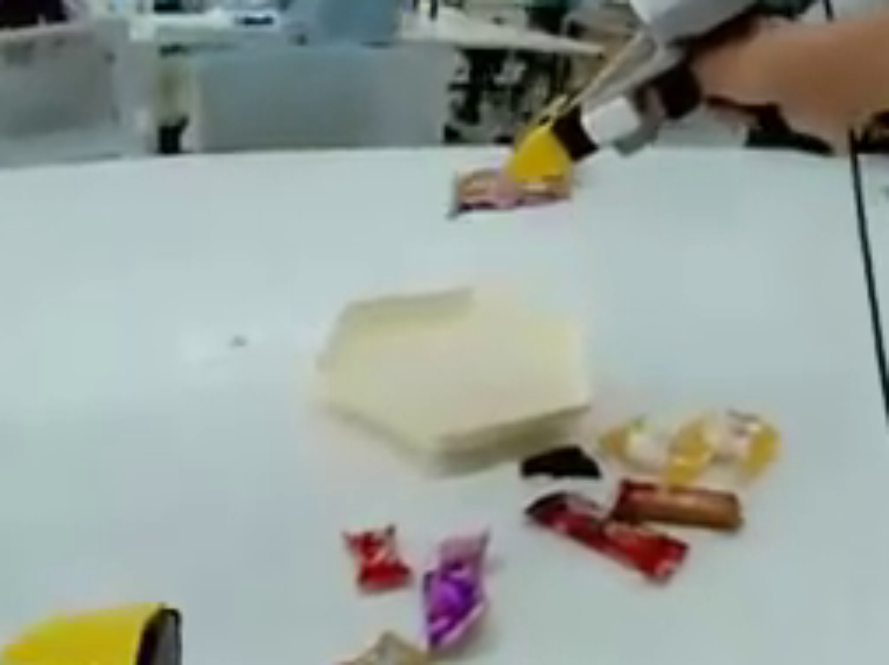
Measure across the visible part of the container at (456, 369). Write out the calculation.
Actual size ≈ 20.3 cm
Edges: (321, 396), (588, 363)
Apparent size = √((588 - 321)² + (396 - 363)²) = 269 px
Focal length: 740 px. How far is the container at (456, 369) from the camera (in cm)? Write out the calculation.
Distance from the camera = focal length · actual size / apparent size = 740 · 20.3 / 269 = 55.8 cm
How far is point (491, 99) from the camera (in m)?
4.605
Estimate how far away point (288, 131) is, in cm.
121.0
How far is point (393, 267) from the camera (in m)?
0.758
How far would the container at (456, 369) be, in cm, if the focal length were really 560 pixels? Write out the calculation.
Distance from the camera = focal length · actual size / apparent size = 560 · 20.3 / 269 = 42.3 cm
